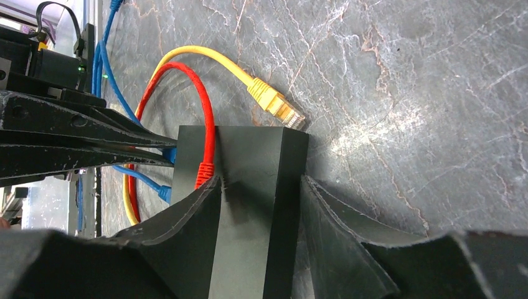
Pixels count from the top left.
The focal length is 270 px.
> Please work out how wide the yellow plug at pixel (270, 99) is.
1.3 cm.
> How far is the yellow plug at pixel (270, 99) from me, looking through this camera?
16.0 cm.
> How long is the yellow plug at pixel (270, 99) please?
4.1 cm.
